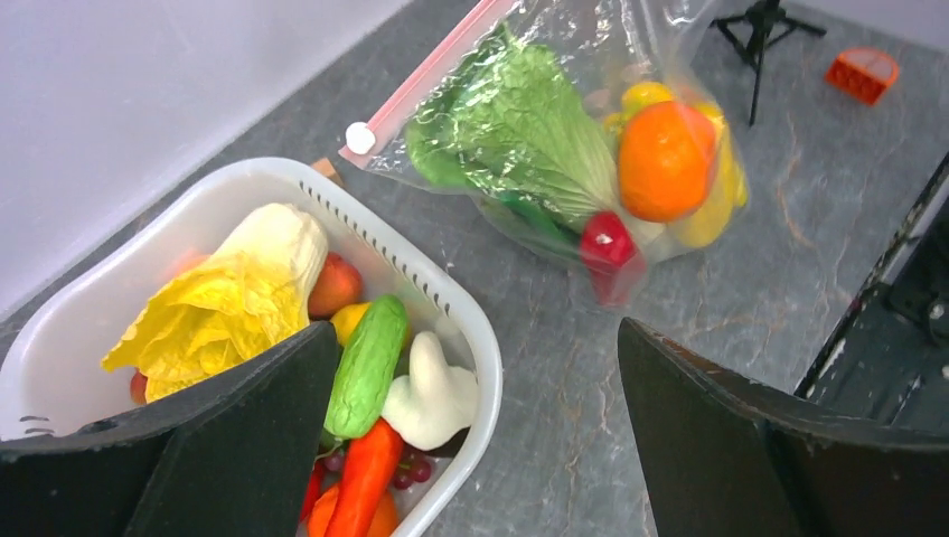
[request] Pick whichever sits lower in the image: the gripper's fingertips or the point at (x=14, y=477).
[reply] The point at (x=14, y=477)
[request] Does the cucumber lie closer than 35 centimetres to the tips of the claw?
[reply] Yes
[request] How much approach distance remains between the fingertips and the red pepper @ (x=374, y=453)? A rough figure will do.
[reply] Roughly 4 centimetres
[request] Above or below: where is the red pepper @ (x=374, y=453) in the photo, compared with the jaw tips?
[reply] Below
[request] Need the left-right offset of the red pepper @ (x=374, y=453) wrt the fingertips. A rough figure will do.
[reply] Left by 8 centimetres
